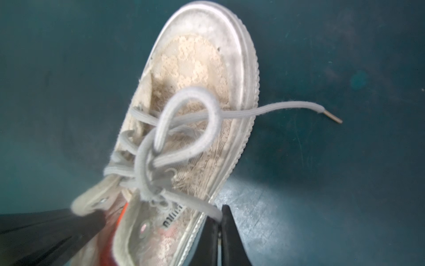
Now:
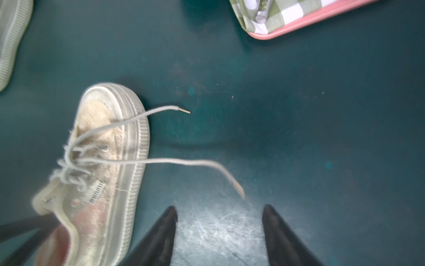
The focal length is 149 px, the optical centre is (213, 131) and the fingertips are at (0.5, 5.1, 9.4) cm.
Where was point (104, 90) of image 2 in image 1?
[222, 20]
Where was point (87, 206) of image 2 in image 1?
[158, 230]
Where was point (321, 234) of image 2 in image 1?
out of view
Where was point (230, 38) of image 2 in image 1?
out of view
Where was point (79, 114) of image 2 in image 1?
[159, 51]
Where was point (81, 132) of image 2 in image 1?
[156, 87]
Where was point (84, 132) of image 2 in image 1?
[160, 89]
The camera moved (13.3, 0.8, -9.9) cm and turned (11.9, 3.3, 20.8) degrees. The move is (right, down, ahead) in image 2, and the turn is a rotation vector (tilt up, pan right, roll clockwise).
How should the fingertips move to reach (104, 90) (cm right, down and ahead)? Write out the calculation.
Match in image 1: (222, 20)
Lens distortion: small
Corrected for the turn = (222, 20) rotated by (-11.9, -3.3, -20.8) degrees = (183, 66)
Parallax in x = 183 − 104 = 79 px
Pixels from centre = 183 − 213 = -30 px
Depth = (focal length × move right − pixels from centre × move ahead) / parallax = (149 × 13.3 − (-30) × (-9.9)) / 79 = (1981.7 − 297) / 79 = 1684.7 / 79 = 21.3 cm
Right of the camera ≈ -15.7 cm
Down from the camera ≈ -5.4 cm
Offset = (right, down, depth) − fingertips = (-15.7, -5.4, 21.3) − (0.5, 5.1, 9.4) = (-16.2, -10.5, 11.9) cm
Is that point where the fingertips would close? no
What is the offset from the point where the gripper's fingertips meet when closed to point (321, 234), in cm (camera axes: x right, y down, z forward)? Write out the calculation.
Match in image 1: out of view, so can't triangulate
Estimated depth ≈ 18.3 cm
Right of the camera ≈ 13.3 cm
Down from the camera ≈ 11.9 cm
Offset = (right, down, depth) − fingertips = (13.3, 11.9, 18.3) − (0.5, 5.1, 9.4) = (12.8, 6.8, 8.9) cm
Is that point where the fingertips would close? no
